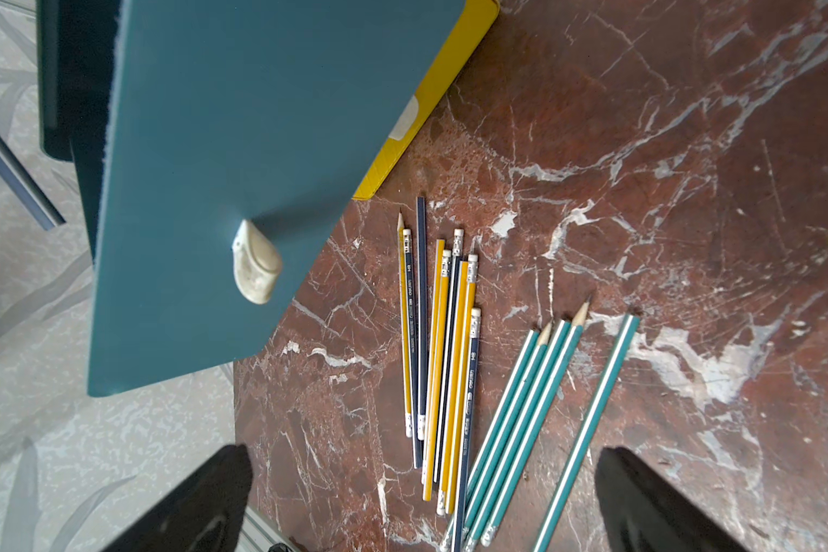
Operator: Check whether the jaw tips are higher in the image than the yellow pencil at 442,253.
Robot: No.
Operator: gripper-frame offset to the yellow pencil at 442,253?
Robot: 1.5 centimeters to the right, 4.3 centimeters down, 19.6 centimeters forward.
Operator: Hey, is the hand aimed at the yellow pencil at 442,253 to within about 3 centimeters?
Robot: No.
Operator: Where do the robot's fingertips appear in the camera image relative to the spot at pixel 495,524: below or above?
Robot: Above.
